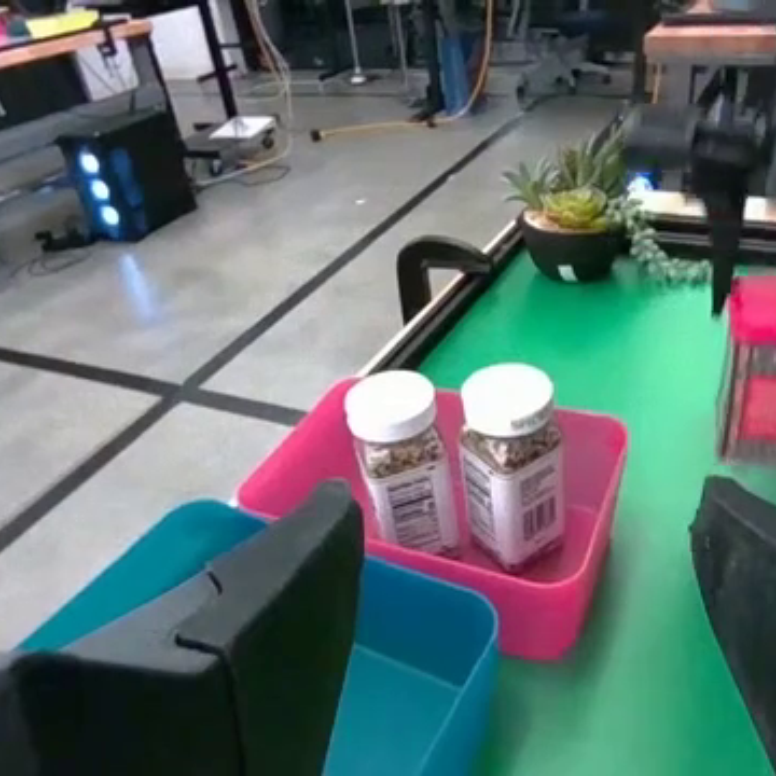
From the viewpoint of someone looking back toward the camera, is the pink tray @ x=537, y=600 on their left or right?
left

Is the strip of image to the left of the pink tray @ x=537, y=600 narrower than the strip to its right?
no

